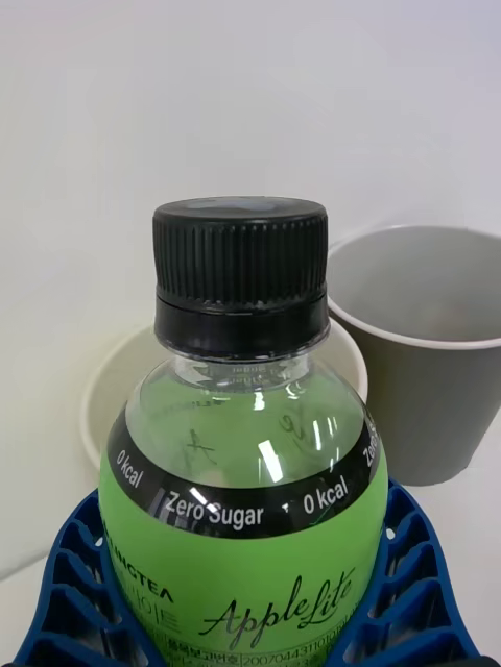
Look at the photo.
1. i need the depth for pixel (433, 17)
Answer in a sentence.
Pixel (433, 17) appears at a camera distance of 0.371 m.
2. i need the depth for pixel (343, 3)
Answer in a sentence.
Pixel (343, 3) appears at a camera distance of 0.340 m.
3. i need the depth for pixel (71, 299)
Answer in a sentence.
Pixel (71, 299) appears at a camera distance of 0.330 m.
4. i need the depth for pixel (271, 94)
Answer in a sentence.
Pixel (271, 94) appears at a camera distance of 0.344 m.
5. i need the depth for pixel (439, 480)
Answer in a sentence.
Pixel (439, 480) appears at a camera distance of 0.452 m.
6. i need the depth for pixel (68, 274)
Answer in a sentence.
Pixel (68, 274) appears at a camera distance of 0.322 m.
